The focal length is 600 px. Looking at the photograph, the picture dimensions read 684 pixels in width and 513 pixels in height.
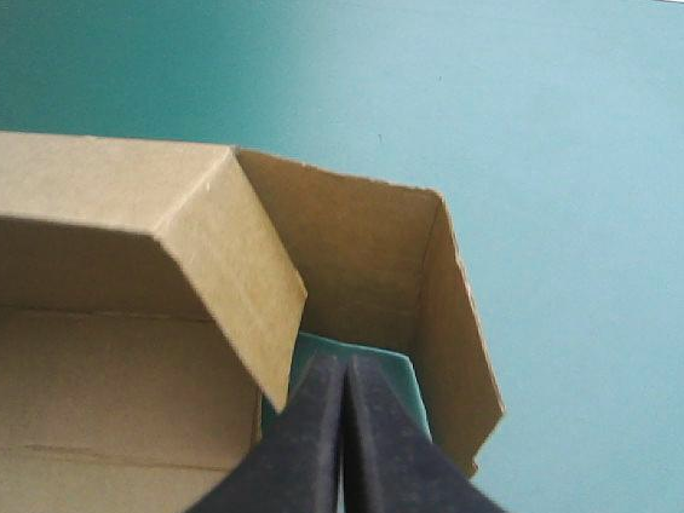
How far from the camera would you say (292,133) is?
0.516 m

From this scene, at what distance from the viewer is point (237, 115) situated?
52.5cm

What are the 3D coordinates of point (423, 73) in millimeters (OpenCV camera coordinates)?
(74, -169, 547)

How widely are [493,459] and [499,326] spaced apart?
0.302 feet

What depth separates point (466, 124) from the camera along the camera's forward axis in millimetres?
520

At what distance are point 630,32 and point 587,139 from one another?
0.471 feet

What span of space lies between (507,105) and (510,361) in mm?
234

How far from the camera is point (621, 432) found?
0.401 metres

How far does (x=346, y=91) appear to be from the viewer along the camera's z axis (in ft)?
1.765

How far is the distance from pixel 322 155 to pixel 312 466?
1.449 ft

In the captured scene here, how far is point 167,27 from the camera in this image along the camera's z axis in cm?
57.5

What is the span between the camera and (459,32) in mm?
571

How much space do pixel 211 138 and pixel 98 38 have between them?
0.169m

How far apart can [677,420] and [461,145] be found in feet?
0.846

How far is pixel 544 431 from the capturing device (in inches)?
15.79

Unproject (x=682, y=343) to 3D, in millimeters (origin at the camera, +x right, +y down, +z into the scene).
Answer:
(239, 61, 429)

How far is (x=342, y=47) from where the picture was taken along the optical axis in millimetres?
563

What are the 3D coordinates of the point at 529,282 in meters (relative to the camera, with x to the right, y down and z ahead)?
(0.140, 0.019, 0.450)

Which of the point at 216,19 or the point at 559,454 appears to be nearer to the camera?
the point at 559,454

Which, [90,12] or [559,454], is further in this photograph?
[90,12]
